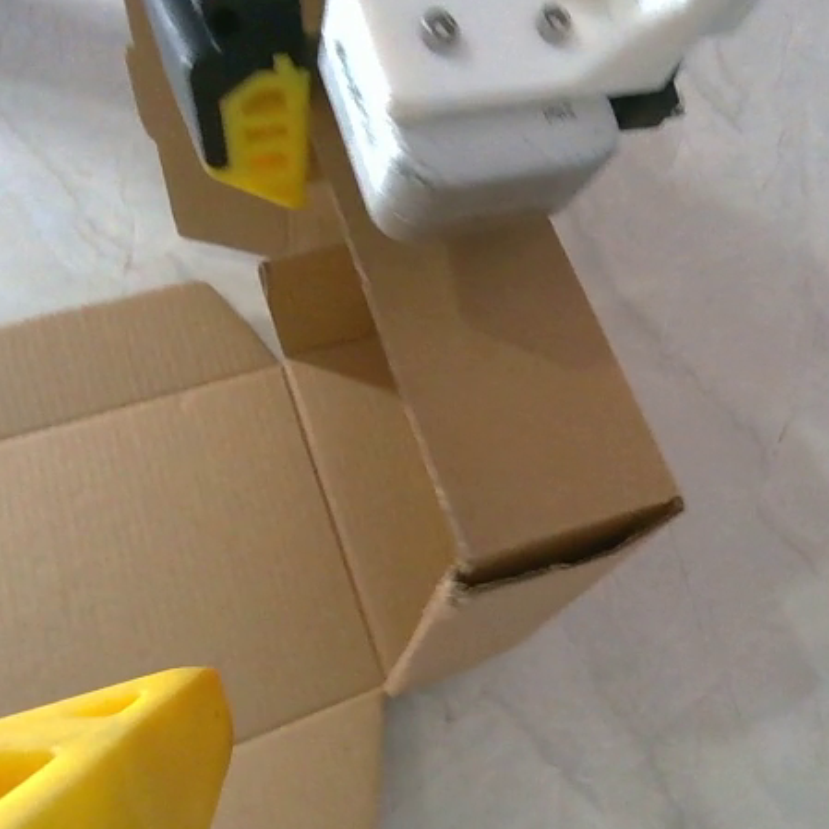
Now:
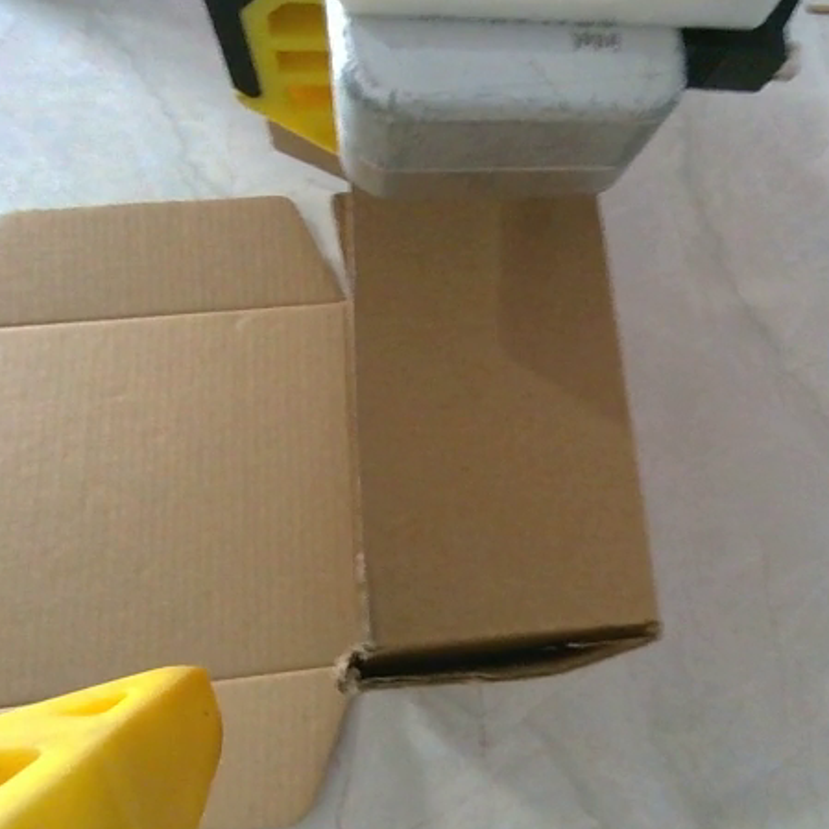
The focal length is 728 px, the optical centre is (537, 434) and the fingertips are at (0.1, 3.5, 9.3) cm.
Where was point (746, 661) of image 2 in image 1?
[666, 610]
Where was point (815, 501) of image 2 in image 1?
[705, 464]
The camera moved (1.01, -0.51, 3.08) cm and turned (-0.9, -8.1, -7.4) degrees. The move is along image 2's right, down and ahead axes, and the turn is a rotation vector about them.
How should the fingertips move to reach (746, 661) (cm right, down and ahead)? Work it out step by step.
Match in image 1: (666, 610)
Lens distortion: small
Without the rotation = (666, 610) rotated by (0.9, 8.1, 7.4) degrees = (750, 626)
Shift in y = 626 − 661 = -35 px
Pixels from centre = 626 − 434 = 192 px
Depth = (focal length × move down − pixels from centre × move ahead) / shift = (728 × (-0.51) − 192 × 3.08) / (-35) = (-371.28 − 591.36) / (-35) = -962.64 / (-35) = 27.5 cm
Right of the camera = (x − centre x) × depth / focal length = (746 − 537) × 27.5 / 728 = 7.9 cm
Down from the camera = (y − centre y) × depth / focal length = (661 − 434) × 27.5 / 728 = 8.6 cm
Offset = (right, down, depth) − fingertips = (7.9, 8.6, 27.5) − (0.1, 3.5, 9.3) = (7.8, 5.1, 18.2) cm
Between the fingers? no
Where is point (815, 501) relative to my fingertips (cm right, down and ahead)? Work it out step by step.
Match in image 1: (705, 464)
Lens distortion: small
Without the rotation = (705, 464) rotated by (0.9, 8.1, 7.4) degrees = (813, 483)
Shift in y = 483 − 501 = -18 px
Pixels from centre = 483 − 434 = 49 px
Depth = (focal length × move down − pixels from centre × move ahead) / shift = (728 × (-0.51) − 49 × 3.08) / (-18) = (-371.28 − 150.92) / (-18) = -522.2 / (-18) = 29.0 cm
Right of the camera = (x − centre x) × depth / focal length = (815 − 537) × 29.0 / 728 = 11.1 cm
Down from the camera = (y − centre y) × depth / focal length = (501 − 434) × 29.0 / 728 = 2.7 cm
Offset = (right, down, depth) − fingertips = (11.1, 2.7, 29.0) − (0.1, 3.5, 9.3) = (11.0, -0.8, 19.7) cm
Between the fingers? no
